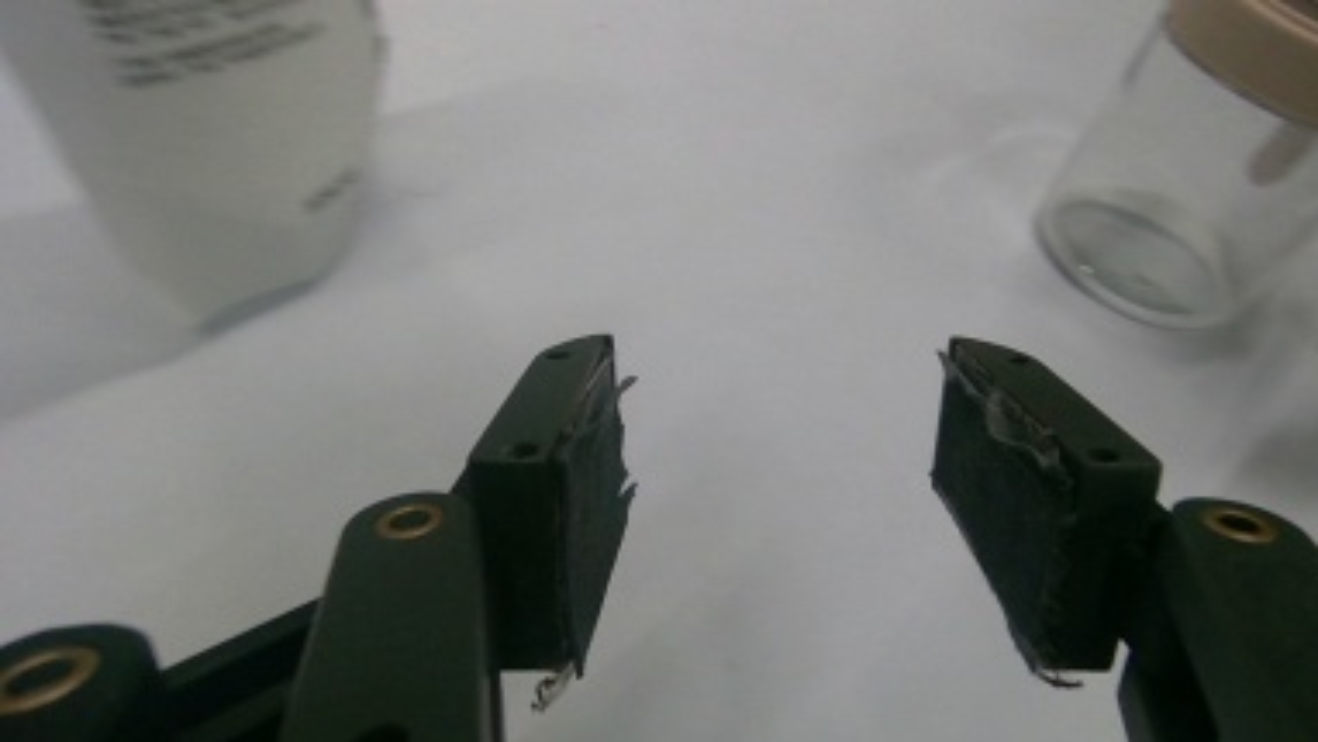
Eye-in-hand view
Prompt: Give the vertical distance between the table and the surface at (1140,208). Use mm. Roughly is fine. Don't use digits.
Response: thirty-five millimetres

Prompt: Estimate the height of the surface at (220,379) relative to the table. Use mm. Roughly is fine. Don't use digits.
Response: zero millimetres

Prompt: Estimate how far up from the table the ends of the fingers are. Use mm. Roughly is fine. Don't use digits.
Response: seventy-one millimetres

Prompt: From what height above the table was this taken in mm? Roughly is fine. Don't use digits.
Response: one hundred fifty-one millimetres

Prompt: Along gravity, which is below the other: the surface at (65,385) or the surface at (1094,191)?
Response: the surface at (65,385)

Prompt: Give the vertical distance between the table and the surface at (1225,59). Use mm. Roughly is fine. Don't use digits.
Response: eighty millimetres

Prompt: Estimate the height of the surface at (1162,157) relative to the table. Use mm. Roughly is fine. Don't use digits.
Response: fifty millimetres

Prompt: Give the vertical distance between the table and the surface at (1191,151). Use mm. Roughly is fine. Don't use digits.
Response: fifty-six millimetres

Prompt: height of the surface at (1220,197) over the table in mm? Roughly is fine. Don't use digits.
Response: forty-nine millimetres

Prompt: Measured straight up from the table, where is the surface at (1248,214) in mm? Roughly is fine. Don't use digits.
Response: forty-seven millimetres

